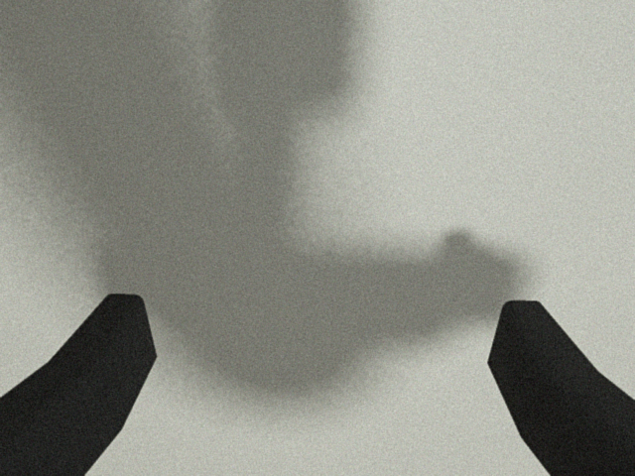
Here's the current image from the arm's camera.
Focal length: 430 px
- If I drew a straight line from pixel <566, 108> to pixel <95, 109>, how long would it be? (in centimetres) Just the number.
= 12.7
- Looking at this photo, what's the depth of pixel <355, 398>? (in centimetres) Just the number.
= 17.5
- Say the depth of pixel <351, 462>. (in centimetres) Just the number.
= 19.8
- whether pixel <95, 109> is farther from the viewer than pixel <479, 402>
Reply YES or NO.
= NO
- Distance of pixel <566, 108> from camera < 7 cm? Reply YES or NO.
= NO
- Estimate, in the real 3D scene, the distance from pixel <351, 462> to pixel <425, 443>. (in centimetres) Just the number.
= 3.6
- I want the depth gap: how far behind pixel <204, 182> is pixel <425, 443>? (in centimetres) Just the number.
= 5.9
